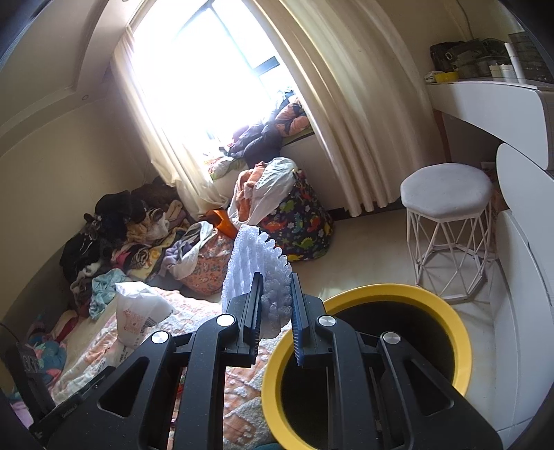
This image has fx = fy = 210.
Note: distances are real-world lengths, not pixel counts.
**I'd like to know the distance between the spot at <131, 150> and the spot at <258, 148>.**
197.2 cm

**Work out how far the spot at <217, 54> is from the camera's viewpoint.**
170.3 cm

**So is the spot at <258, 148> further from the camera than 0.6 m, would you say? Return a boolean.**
True

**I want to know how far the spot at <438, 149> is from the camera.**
84.3 cm

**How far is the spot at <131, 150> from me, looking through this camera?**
216.2 cm

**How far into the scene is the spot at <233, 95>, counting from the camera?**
196.2 cm

